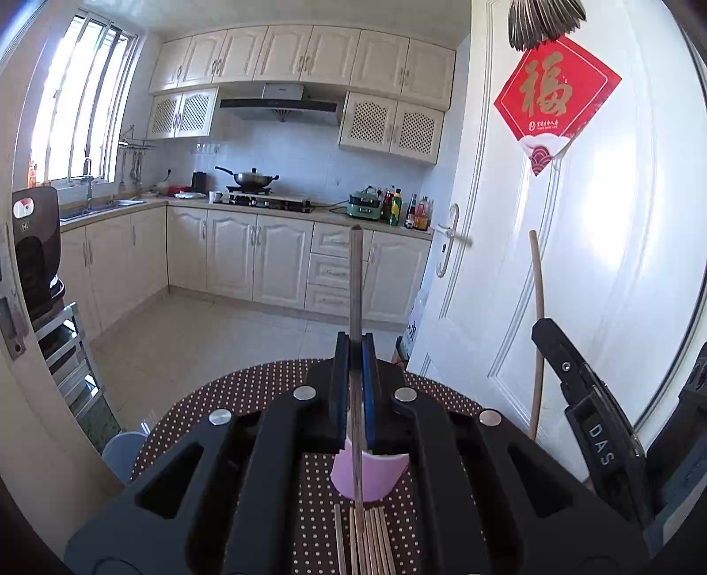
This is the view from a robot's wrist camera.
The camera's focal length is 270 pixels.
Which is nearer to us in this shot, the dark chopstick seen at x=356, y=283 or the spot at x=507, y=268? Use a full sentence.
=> The dark chopstick seen at x=356, y=283 and the spot at x=507, y=268 differ in depth, and the closer of them is the dark chopstick seen at x=356, y=283.
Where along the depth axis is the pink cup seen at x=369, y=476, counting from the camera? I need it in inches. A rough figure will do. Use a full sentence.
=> From where the picture was taken, the pink cup seen at x=369, y=476 is about 8 in away.
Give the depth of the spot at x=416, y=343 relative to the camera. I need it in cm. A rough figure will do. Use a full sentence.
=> The range from the camera to the spot at x=416, y=343 is 101 cm.
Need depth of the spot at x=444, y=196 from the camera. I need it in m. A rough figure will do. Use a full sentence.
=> Looking through the camera, the spot at x=444, y=196 is about 1.71 m away.
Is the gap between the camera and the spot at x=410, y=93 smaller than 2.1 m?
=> yes
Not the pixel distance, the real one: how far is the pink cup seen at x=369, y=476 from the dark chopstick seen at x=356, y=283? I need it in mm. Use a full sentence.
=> In the real scene, the pink cup seen at x=369, y=476 and the dark chopstick seen at x=356, y=283 are separated by 211 mm, point to point.
